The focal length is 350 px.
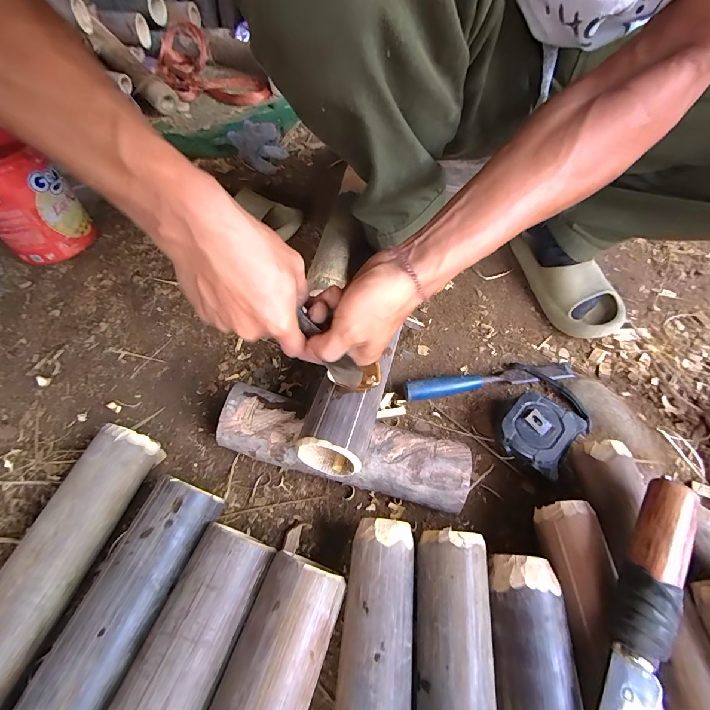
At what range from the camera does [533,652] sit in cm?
26.3

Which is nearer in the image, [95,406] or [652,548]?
[652,548]

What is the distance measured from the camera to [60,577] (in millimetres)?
301

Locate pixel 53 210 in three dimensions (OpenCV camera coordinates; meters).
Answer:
(-0.467, -0.225, 0.537)

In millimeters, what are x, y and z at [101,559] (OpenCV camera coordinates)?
(-253, 204, 346)

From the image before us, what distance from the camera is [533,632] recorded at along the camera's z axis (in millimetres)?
268

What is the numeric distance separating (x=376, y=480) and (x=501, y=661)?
0.552ft

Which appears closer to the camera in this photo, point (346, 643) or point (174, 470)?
point (346, 643)

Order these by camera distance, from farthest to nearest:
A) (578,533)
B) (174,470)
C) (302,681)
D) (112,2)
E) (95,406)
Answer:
(112,2) → (95,406) → (174,470) → (578,533) → (302,681)

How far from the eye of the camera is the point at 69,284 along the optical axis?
22.23 inches

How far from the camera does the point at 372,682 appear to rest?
25.4cm

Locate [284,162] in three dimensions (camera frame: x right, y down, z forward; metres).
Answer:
(-0.156, -0.424, 0.761)

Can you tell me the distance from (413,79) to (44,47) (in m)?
0.205

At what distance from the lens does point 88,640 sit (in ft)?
0.863

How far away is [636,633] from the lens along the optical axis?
0.809ft

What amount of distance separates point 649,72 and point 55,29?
0.362 m

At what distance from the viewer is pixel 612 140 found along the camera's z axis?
0.234m

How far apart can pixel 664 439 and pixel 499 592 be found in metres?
0.289

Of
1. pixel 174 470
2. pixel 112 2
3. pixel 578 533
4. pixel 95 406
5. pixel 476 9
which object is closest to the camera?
pixel 476 9

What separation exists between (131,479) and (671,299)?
0.784 metres

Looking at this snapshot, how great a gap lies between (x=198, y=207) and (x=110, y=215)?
0.616m

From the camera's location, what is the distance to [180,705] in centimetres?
24.8

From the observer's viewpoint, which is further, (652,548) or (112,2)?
(112,2)
